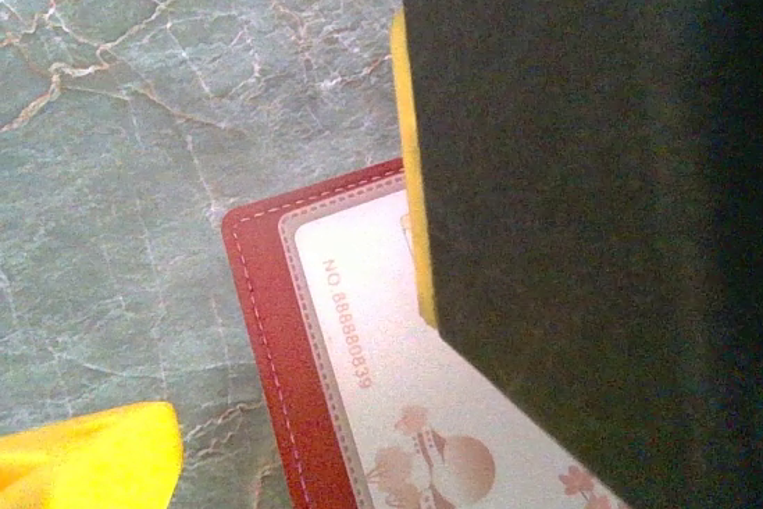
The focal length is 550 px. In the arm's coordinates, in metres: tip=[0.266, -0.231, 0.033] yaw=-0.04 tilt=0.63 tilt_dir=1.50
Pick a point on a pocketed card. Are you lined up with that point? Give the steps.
Pocketed card: pixel (403, 445)
Going straight down, the gripper lands at: (443, 396)
Error right in the image ~ -0.009 m
Error up in the image ~ -0.009 m
Image right, in the arm's axes = (cos(yaw), sin(yaw)) = (cos(-0.04), sin(-0.04)) = (0.999, -0.040)
Image up, in the arm's axes = (-sin(yaw), cos(yaw)) = (0.040, 0.999)
Move = error right * image right + error up * image up = -0.009 * (0.999, -0.040) + (-0.009) * (0.040, 0.999) = (-0.009, -0.009) m
Target = tip + move = (0.266, -0.231) + (-0.009, -0.009) = (0.257, -0.240) m
Length of the move = sqrt((-0.009)**2 + (-0.009)**2) = 0.013 m
Lined up (within 0.02 m)? 0.013 < 0.02, so yes
